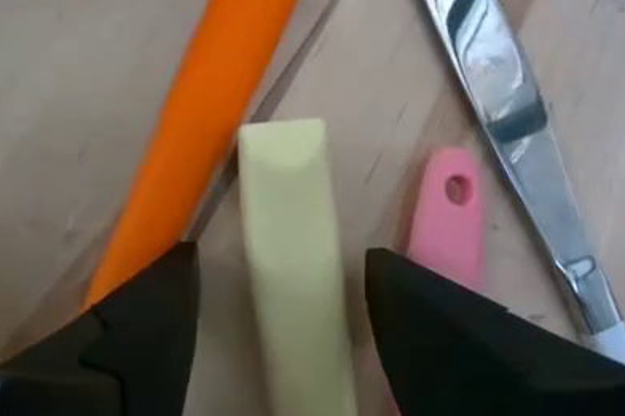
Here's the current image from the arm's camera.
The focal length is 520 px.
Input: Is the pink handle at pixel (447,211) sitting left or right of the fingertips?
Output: right
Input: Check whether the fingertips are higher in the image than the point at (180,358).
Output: yes
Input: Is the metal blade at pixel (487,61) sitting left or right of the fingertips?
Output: right
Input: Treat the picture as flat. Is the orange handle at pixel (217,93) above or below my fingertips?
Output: above
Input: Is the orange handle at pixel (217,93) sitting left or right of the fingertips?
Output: left
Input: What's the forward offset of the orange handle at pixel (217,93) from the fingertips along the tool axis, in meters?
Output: ~0.006 m
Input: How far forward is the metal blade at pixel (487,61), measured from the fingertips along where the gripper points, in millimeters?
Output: ~23 mm
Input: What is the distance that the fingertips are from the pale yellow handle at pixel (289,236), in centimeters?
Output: ~1.5 cm
